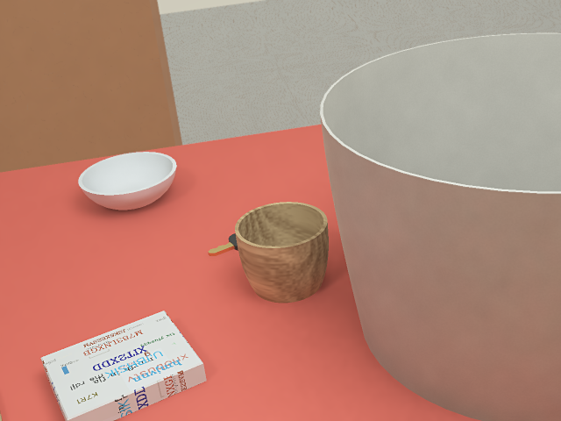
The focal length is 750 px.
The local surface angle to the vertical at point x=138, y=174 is 43 degrees.
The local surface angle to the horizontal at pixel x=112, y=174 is 55 degrees.
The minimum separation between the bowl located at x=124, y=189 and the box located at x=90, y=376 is 151 millimetres.
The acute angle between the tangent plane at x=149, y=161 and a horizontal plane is 66 degrees.
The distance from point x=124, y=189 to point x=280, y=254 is 235 millimetres.
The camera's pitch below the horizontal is 28 degrees.
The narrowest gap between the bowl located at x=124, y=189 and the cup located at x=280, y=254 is 124 millimetres.
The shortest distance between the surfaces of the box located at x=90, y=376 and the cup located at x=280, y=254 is 57 millimetres.
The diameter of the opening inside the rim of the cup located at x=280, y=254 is 54 millimetres.
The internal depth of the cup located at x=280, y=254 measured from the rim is 37 millimetres.
